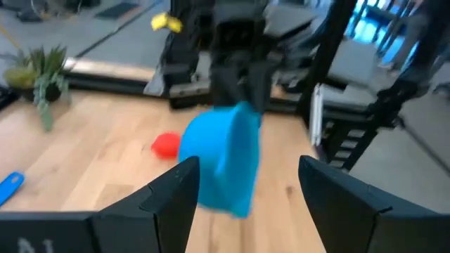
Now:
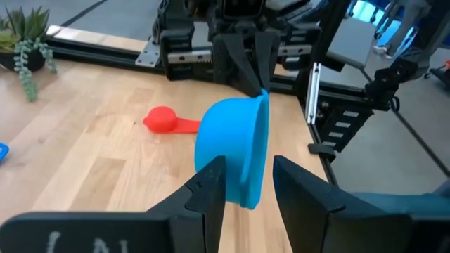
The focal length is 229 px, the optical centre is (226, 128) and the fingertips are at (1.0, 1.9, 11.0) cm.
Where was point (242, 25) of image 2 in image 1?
[236, 58]
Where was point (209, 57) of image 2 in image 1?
[207, 91]
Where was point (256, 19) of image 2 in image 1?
[251, 49]
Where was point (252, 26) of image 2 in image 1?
[246, 57]
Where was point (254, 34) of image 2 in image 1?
[248, 65]
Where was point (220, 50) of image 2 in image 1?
[216, 83]
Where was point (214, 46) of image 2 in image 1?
[211, 79]
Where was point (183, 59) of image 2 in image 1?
[183, 94]
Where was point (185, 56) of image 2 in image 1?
[184, 91]
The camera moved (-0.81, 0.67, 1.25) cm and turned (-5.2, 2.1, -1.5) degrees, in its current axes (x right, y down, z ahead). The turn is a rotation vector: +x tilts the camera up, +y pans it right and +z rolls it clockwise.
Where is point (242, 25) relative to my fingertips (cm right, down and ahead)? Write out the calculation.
In image 1: (236, 58)
Lens distortion: small, but the parallax is too slight for a reliable depth
Estimated depth ≈ 24.7 cm
Right of the camera = (x − centre x) × depth / focal length = (242 − 226) × 24.7 / 229 = 1.7 cm
Down from the camera = (y − centre y) × depth / focal length = (25 − 128) × 24.7 / 229 = -11.1 cm
Offset = (right, down, depth) − fingertips = (1.7, -11.1, 24.7) − (1.0, 1.9, 11.0) = (0.7, -13.0, 13.7) cm
If I closed now, would that point be between the fingertips? no
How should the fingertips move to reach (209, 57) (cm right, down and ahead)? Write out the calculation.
In image 1: (207, 91)
Lens distortion: small, but the parallax is too slight for a reliable depth
Estimated depth ≈ 25.5 cm
Right of the camera = (x − centre x) × depth / focal length = (209 − 226) × 25.5 / 229 = -1.9 cm
Down from the camera = (y − centre y) × depth / focal length = (57 − 128) × 25.5 / 229 = -7.9 cm
Offset = (right, down, depth) − fingertips = (-1.9, -7.9, 25.5) − (1.0, 1.9, 11.0) = (-2.9, -9.8, 14.5) cm
If I closed now, would that point be between the fingertips? no
